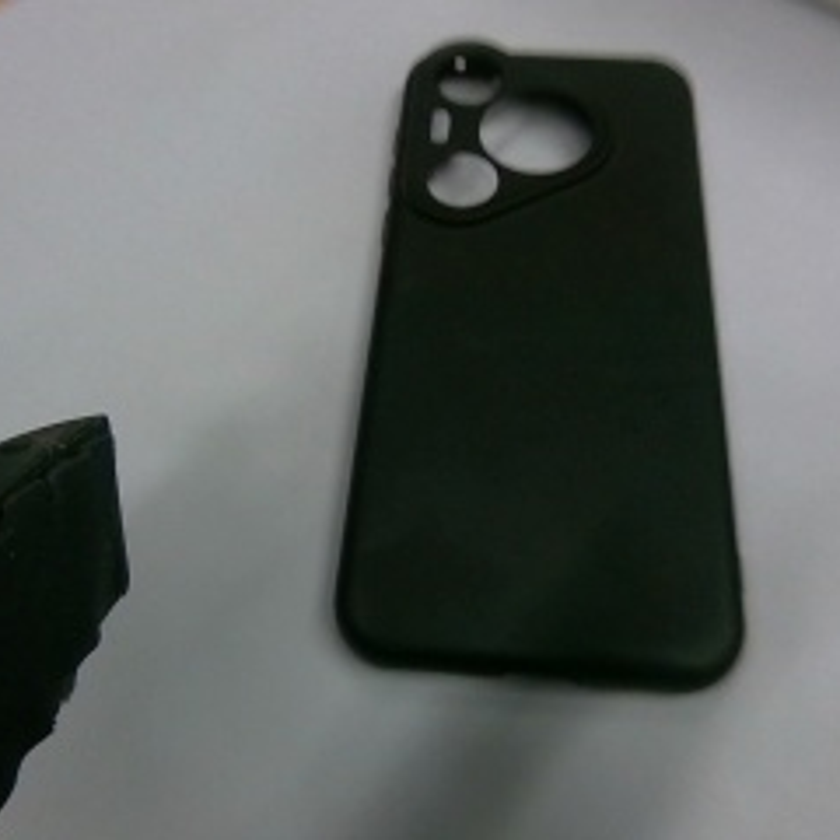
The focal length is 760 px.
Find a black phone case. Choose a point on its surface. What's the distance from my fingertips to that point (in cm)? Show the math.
Where the fingertips would meet: pixel (488, 471), depth ≈ 11.4 cm
Black phone case: pixel (540, 551), depth ≈ 13.8 cm
Forward = object depth − fingertip depth = 13.8 − 11.4 = 2.4 cm
Right of the fingertips ≈ 1.2 cm
Down from the fingertips ≈ 1.6 cm
Total distance = √(forward² + right² + down²) = √(2.4² + 1.2² + 1.6²) = 3.1 cm
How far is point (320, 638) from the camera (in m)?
0.142
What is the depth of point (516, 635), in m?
0.133
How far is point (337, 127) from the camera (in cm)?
19.2
